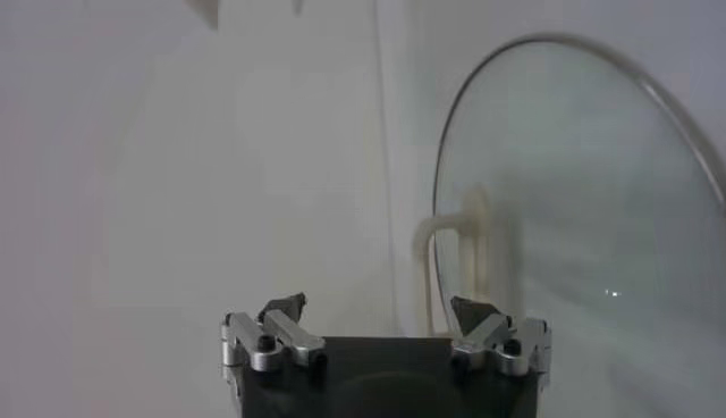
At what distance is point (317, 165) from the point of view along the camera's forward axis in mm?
565

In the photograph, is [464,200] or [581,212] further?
[464,200]

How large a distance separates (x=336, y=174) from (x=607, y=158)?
0.430 meters

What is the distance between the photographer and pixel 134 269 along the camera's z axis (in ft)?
1.814

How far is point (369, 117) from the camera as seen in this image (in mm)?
562

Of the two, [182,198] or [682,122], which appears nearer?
[682,122]

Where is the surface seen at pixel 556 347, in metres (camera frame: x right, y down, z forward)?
(0.117, 0.083, 0.227)

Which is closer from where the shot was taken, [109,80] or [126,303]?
[109,80]

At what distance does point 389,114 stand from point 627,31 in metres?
0.387

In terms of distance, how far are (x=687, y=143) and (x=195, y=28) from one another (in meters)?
0.549

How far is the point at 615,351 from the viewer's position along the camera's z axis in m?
0.183

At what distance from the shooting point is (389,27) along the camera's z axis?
47.3cm

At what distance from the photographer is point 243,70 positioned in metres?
0.521

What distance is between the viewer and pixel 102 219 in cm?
53.1

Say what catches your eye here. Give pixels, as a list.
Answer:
- handle (423, 252)

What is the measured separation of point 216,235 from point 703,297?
1.806 ft

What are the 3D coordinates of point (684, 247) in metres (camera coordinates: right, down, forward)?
(0.125, 0.014, 0.144)

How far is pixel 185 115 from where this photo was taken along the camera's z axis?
1.706ft
